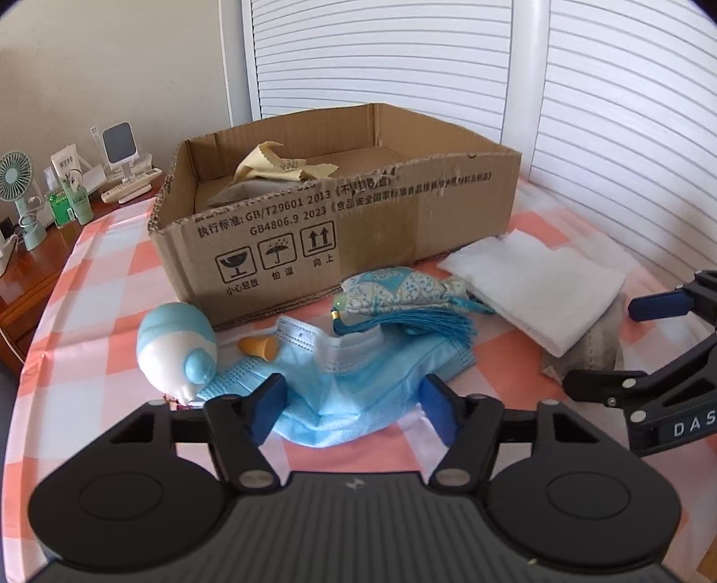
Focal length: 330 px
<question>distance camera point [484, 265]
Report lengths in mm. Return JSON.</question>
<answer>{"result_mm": 213}</answer>
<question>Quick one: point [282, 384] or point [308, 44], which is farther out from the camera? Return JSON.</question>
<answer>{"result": "point [308, 44]"}</answer>
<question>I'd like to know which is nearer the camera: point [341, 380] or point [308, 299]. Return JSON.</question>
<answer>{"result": "point [341, 380]"}</answer>
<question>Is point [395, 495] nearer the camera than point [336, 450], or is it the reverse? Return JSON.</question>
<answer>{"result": "point [395, 495]"}</answer>
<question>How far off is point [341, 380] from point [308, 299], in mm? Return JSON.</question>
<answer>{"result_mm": 87}</answer>
